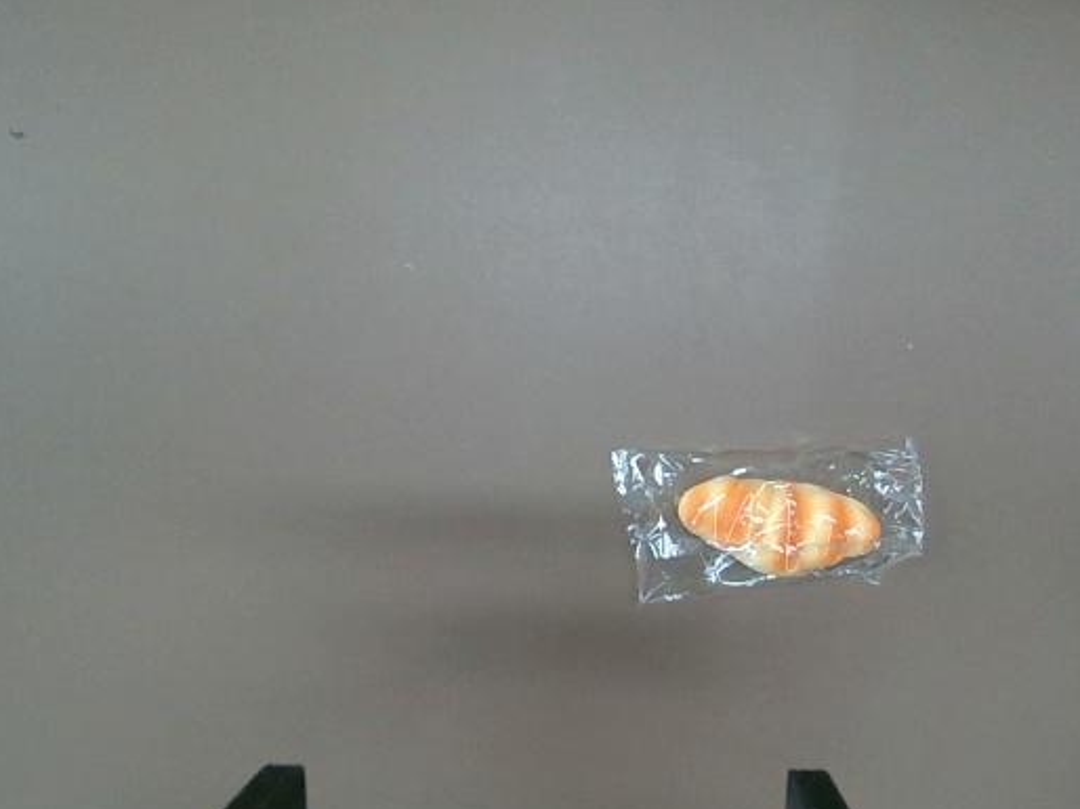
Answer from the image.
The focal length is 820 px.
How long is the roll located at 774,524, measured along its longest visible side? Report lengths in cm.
Best guess, 13.1cm.
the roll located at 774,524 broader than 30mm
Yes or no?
Yes.
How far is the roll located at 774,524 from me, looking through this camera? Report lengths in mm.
Roughly 518mm from the viewpoint.
